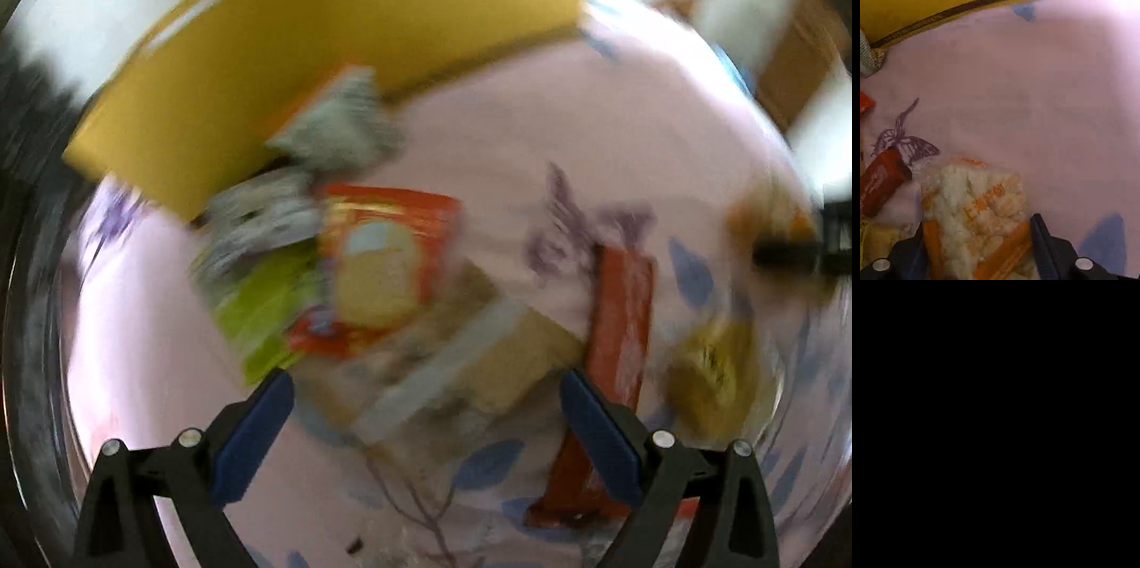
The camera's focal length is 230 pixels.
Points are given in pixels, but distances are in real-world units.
How far apart, point to point, are the point at column 915, row 257 and the point at column 868, row 126? Around 163 mm.
Identify the one closer to the camera: the point at column 1096, row 28 or the point at column 867, row 106. The point at column 1096, row 28 is closer to the camera.
Compare the point at column 983, row 196 with the point at column 915, row 257: which one is closer to the camera? The point at column 915, row 257 is in front.
Could you estimate how far the point at column 868, row 126 is from the camera? 198 mm from the camera.
